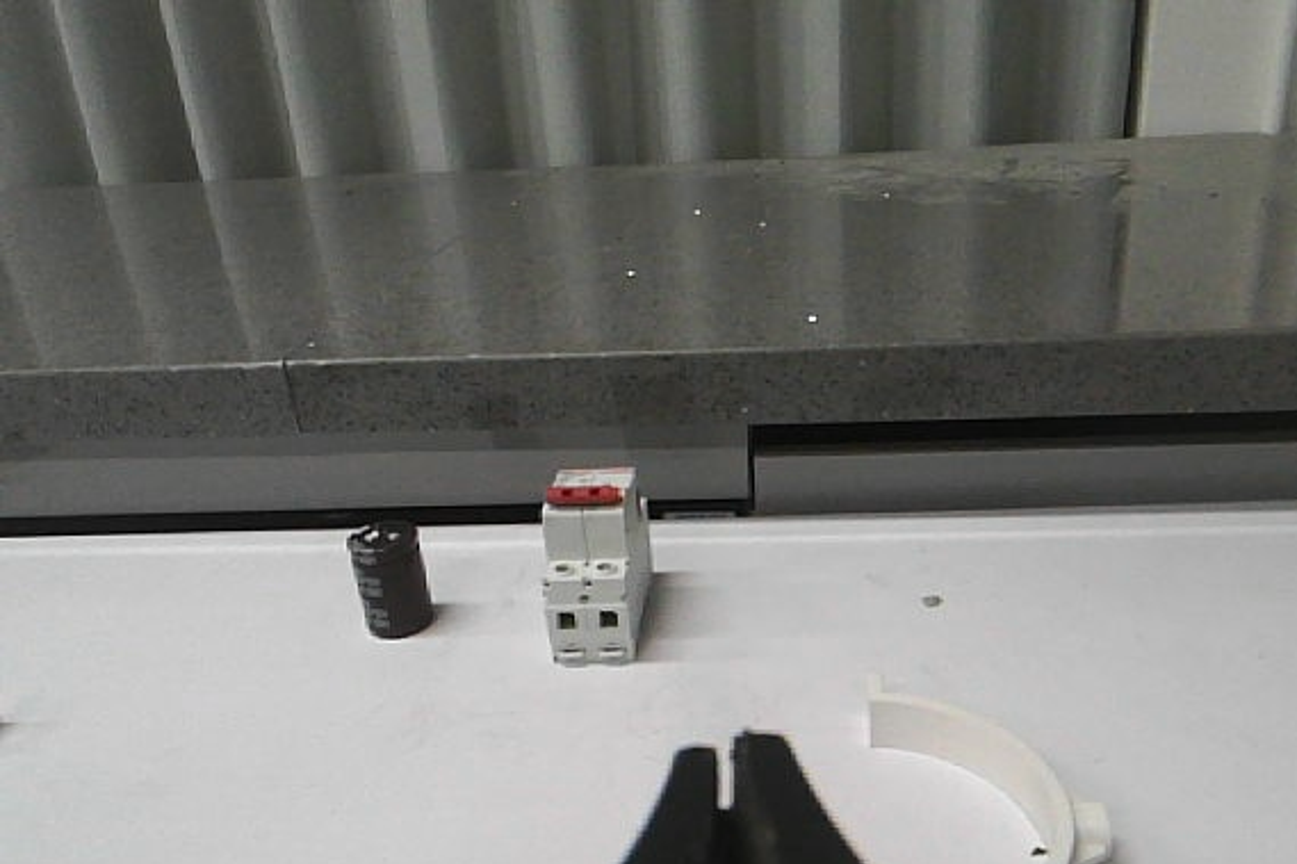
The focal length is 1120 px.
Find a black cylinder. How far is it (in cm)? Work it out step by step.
Position in the image: (381, 548)
Edge pixels: (378, 522), (404, 636)
Span in the image = √((404 - 378)² + (636 - 522)²) = 117 px
Real span ≈ 5.2 cm
Depth = focal length · real span / span in the image = 1120 · 5.2 / 117 = 49.8 cm
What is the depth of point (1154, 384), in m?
0.536
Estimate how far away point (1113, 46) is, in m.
0.993
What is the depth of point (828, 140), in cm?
103.0
